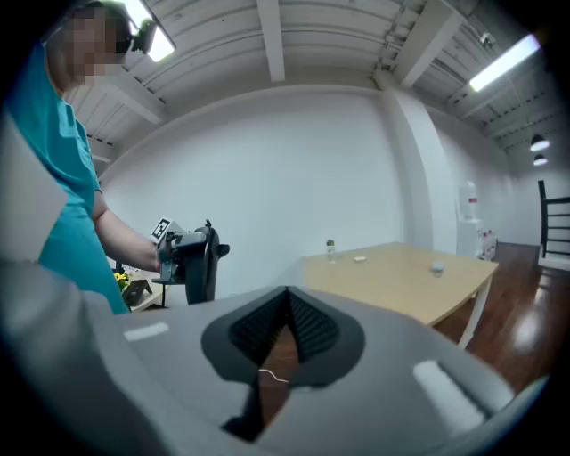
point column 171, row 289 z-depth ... 128.3 cm
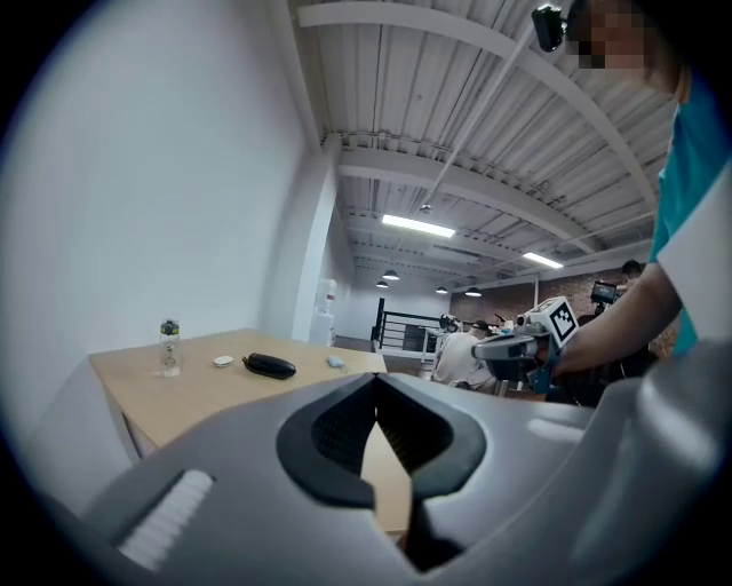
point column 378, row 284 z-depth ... 437.8 cm
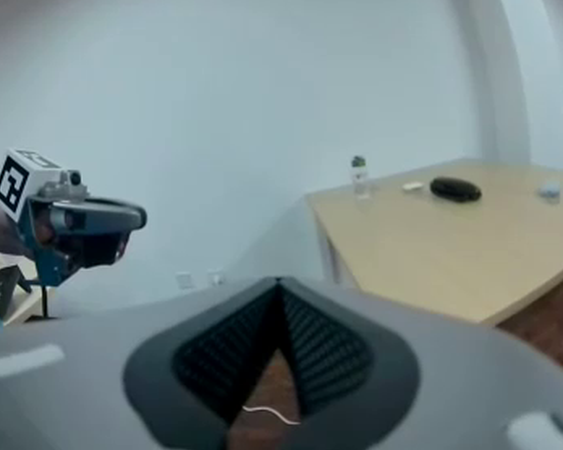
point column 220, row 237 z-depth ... 127.0 cm
